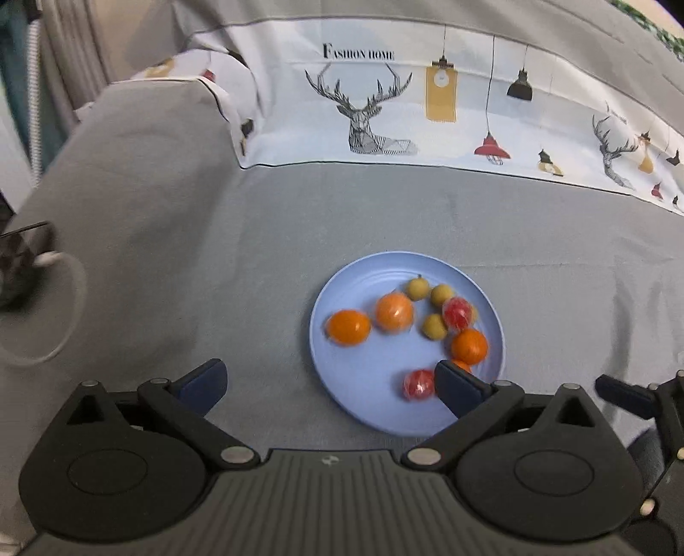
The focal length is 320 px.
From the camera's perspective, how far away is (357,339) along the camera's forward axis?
0.970 ft

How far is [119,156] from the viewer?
24.6 cm

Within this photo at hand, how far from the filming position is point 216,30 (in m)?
0.41

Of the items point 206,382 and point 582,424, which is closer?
point 582,424

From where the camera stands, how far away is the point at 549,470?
0.05 m

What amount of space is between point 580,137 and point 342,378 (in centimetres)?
71.7

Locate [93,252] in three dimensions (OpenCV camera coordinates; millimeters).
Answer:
(-183, -25, 192)

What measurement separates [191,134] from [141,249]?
6.78 inches

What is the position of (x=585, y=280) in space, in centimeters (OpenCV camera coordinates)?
(37.4, -0.8, 36.3)

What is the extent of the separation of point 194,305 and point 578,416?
0.33 metres

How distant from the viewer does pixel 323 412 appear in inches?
10.75

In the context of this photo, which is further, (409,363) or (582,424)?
(409,363)

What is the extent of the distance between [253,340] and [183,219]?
0.15 m

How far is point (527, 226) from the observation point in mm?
420

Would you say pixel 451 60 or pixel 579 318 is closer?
pixel 579 318

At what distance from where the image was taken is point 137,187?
0.25 metres

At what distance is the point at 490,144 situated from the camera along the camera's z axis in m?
0.52
